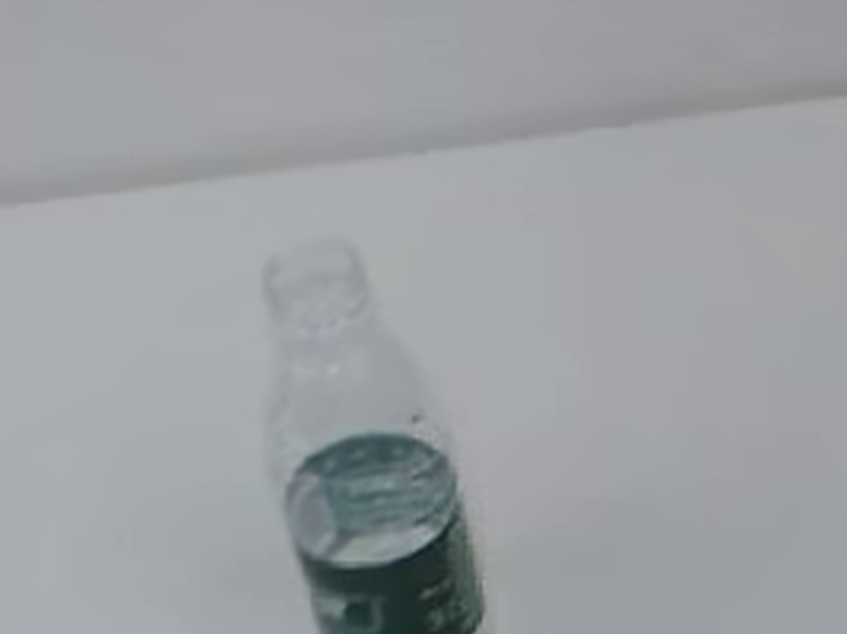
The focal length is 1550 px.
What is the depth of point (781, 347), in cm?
62.1
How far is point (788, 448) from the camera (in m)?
0.581
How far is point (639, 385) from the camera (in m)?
0.624
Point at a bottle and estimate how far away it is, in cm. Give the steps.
Position in the image: (353, 435)
Edges: (283, 501), (450, 451)
Span in the image = √((450 - 283)² + (501 - 451)²) = 174 px
Actual span ≈ 5.4 cm
Depth = focal length × actual span / span in the image = 1550 × 5.4 / 174 = 48.1 cm
